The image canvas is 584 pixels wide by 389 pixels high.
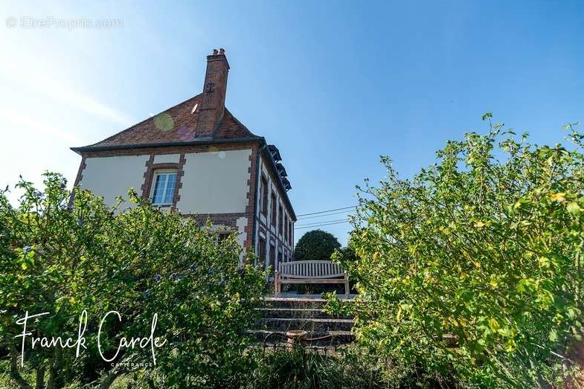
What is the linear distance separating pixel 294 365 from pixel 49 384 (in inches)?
86.4

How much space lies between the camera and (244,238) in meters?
8.81

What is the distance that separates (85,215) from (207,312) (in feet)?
4.62

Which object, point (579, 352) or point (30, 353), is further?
point (30, 353)

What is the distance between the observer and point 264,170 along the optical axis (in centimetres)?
1107

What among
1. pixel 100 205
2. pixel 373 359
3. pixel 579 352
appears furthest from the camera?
pixel 373 359

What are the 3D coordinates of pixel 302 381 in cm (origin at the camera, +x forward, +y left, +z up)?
(282, -11, -196)

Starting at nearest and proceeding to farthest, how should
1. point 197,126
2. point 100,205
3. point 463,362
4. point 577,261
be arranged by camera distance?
point 577,261 < point 463,362 < point 100,205 < point 197,126

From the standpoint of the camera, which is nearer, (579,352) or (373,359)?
(579,352)

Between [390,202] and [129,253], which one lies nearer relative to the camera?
[129,253]

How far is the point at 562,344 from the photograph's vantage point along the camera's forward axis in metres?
1.72

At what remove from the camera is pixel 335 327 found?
5064 mm

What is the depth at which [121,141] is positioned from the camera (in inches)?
440

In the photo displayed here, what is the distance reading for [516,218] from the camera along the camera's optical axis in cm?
166

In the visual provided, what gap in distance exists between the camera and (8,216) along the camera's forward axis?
2103 millimetres

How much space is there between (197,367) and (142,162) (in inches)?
398

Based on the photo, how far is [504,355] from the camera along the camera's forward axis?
6.85 ft

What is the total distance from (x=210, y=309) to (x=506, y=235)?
2.31m

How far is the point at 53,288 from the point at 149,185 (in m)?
9.10

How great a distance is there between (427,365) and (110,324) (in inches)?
111

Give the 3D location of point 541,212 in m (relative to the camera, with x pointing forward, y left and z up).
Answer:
(1.37, -1.26, -0.09)

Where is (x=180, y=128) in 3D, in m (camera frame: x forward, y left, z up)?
(11.58, 4.81, 2.84)

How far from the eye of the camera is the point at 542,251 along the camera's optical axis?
1258 mm
